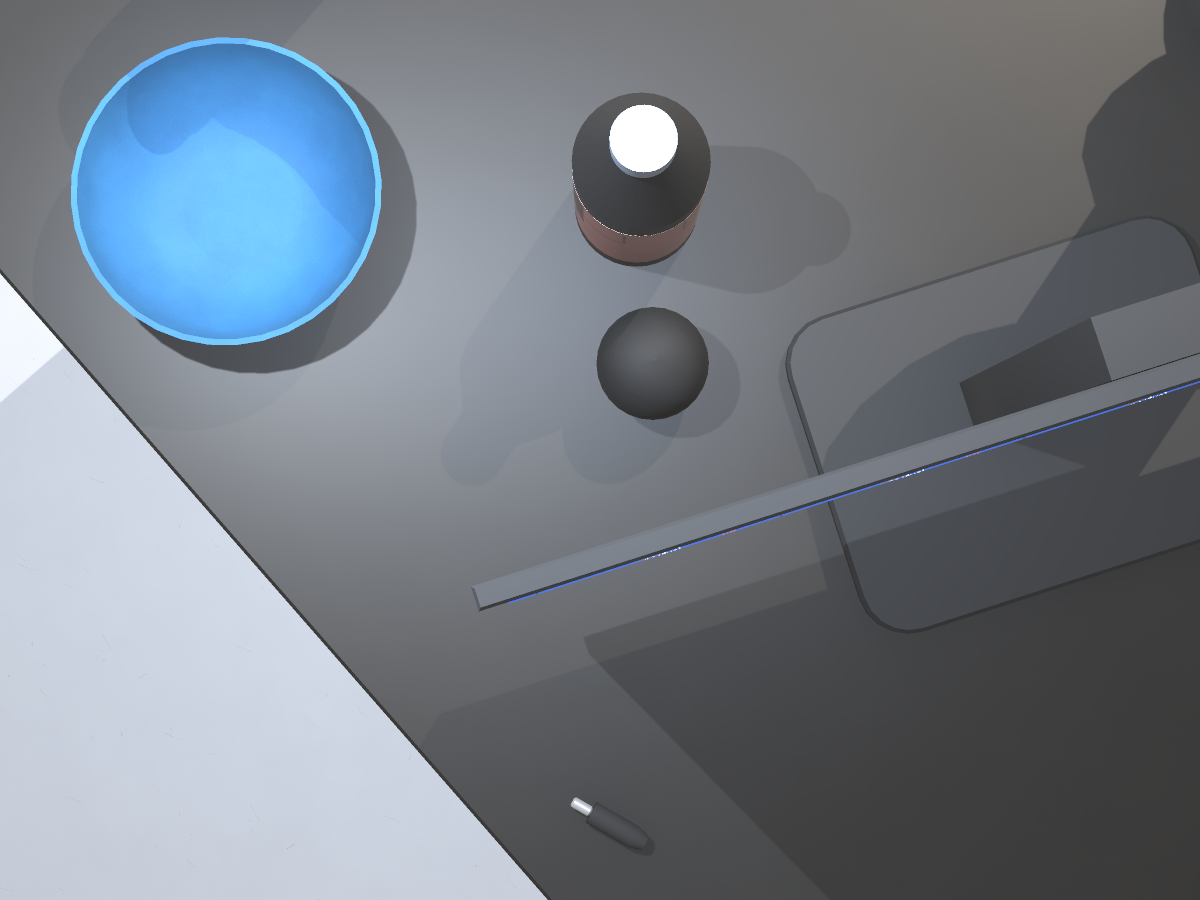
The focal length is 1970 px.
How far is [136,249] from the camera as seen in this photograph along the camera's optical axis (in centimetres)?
100.5

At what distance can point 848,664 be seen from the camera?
1.01 meters

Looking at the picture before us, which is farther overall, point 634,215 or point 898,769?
point 898,769

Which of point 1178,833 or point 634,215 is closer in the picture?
point 634,215

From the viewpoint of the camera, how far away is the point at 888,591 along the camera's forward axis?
100.3 cm

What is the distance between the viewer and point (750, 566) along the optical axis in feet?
3.33

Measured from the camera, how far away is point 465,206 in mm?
1025

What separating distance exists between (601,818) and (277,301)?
31.1 cm

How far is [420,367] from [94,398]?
0.74 metres

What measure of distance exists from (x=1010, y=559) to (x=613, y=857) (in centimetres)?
25.4

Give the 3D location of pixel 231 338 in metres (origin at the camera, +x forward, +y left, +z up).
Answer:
(0.973, 0.182, 0.055)

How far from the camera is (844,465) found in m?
1.01

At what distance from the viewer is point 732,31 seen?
1030 millimetres

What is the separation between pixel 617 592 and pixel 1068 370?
11.92 inches

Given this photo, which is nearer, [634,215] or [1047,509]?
[634,215]

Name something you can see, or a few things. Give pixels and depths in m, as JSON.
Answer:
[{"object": "bowl", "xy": [226, 191], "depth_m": 1.021}, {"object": "monitor", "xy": [1004, 494], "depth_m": 1.006}]

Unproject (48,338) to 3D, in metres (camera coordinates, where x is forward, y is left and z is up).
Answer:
(1.677, 0.470, 0.095)

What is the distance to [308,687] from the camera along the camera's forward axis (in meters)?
1.66
